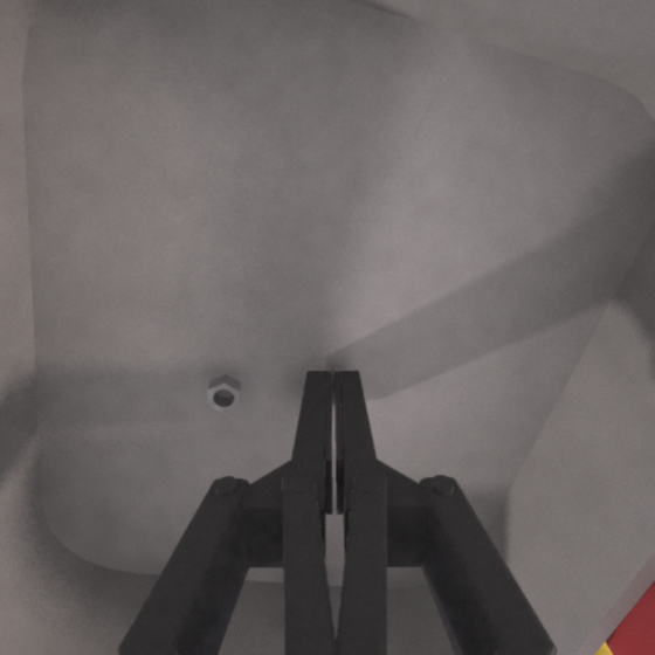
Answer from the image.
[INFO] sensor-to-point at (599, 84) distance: 11.3 cm
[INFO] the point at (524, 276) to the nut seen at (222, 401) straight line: 9.9 cm
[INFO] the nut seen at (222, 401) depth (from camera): 14.1 cm
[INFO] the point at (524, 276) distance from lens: 13.4 cm
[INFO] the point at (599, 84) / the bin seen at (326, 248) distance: 7.9 cm
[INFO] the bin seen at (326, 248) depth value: 12.5 cm
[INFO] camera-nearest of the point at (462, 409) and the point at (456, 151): the point at (456, 151)
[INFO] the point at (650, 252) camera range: 13.0 cm
